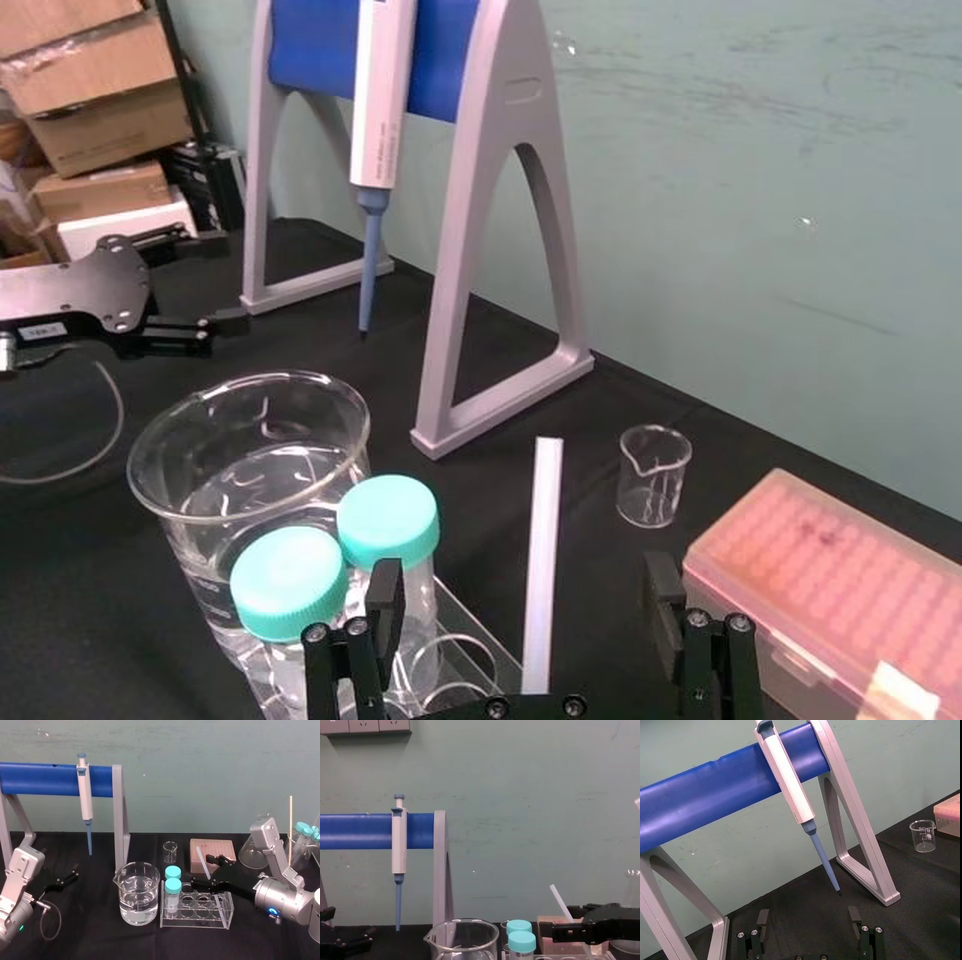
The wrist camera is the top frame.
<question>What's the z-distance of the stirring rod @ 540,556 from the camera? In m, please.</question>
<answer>0.15</answer>
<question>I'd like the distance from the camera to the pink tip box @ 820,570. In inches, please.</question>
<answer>10</answer>
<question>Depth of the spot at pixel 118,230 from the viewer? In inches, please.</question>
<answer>58</answer>
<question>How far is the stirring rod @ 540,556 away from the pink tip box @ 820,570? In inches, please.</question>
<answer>7</answer>
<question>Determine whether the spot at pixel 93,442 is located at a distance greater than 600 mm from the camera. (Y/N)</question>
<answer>N</answer>
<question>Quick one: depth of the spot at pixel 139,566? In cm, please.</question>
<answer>33</answer>
